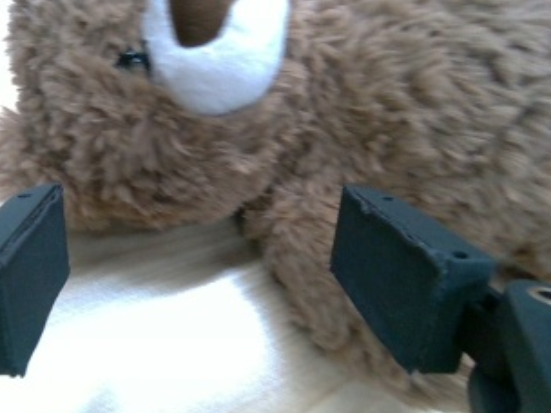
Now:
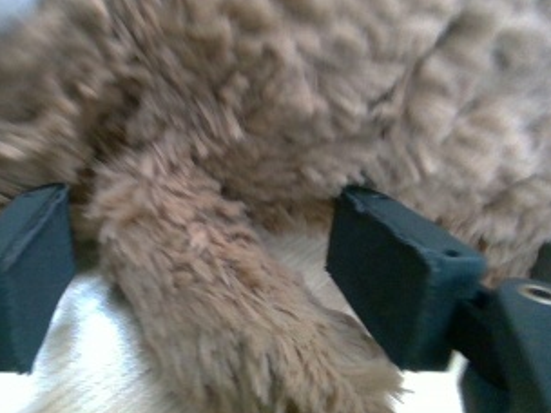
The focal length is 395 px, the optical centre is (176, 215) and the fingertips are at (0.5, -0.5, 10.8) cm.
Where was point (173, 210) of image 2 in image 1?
[327, 215]
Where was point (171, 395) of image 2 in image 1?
[315, 347]
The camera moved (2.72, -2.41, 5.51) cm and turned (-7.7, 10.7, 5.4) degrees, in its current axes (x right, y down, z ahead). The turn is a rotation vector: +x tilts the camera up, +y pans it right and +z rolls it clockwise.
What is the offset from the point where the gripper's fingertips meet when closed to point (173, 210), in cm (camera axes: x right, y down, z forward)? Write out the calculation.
Match in image 1: (327, 215)
Lens distortion: small
With the camera's turn undone = (327, 215) rotated by (7.7, -10.7, -5.4) degrees = (245, 153)
Parallax in x = 245 − 173 = 72 px
Pixels from centre = 245 − 176 = 69 px
Depth = (focal length × move right − pixels from centre × move ahead) / parallax = (395 × 2.72 − 69 × 5.51) / 72 = (1074.4 − 380.19) / 72 = 694.21 / 72 = 9.6 cm
Right of the camera = (x − centre x) × depth / focal length = (173 − 176) × 9.6 / 395 = -0.1 cm
Down from the camera = (y − centre y) × depth / focal length = (210 − 215) × 9.6 / 395 = -0.1 cm
From the fingertips = (right, down, depth) − fingertips = (-0.1, -0.1, 9.6) − (0.5, -0.5, 10.8) = (-0.6, 0.4, -1.2) cm
Between the fingers? yes
